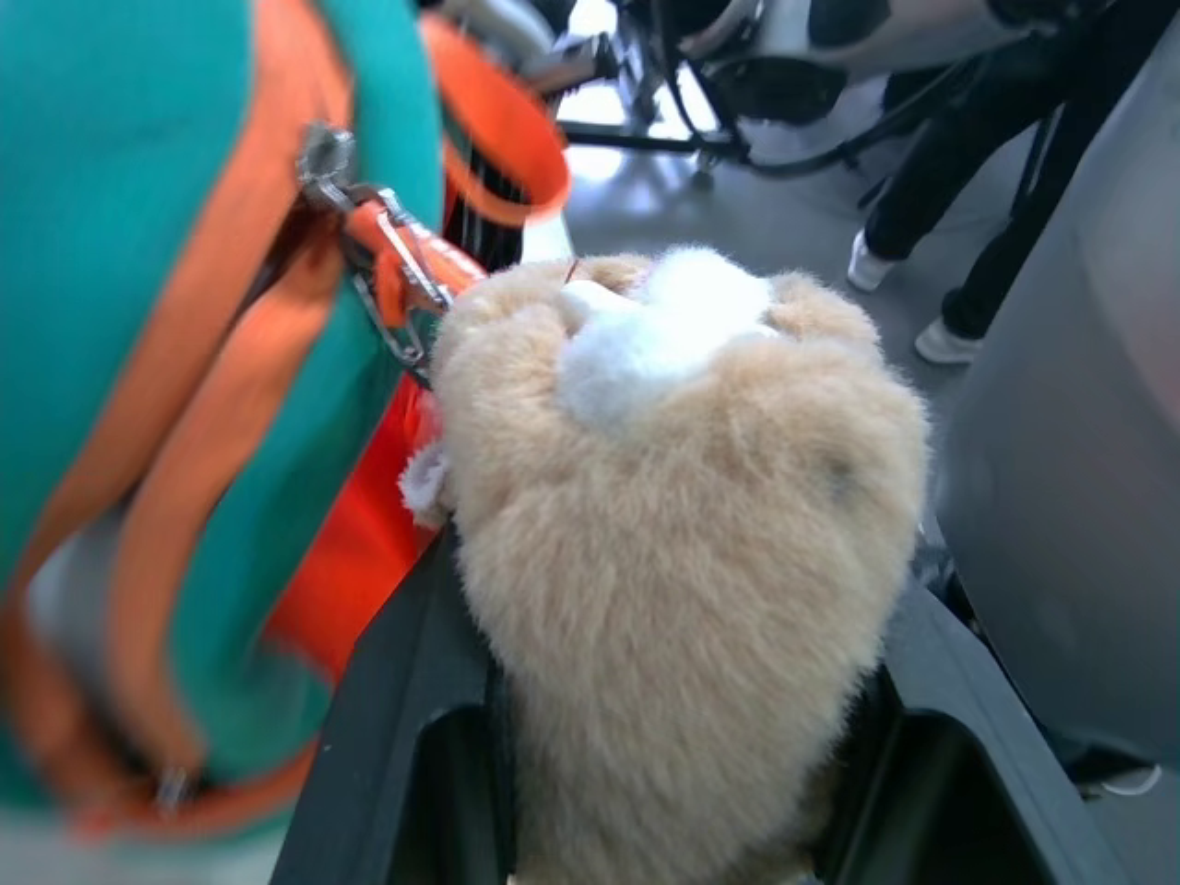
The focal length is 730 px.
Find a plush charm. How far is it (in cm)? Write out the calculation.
Pixel: (677, 461)
Edges: (461, 566), (904, 566)
Apparent size = 904 - 461 = 443 px
Physical size ≈ 3.9 cm
Depth = focal length × physical size / apparent size = 730 × 3.9 / 443 = 6.4 cm
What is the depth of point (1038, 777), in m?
0.060
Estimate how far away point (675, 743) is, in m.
0.060
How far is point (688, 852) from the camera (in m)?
0.062
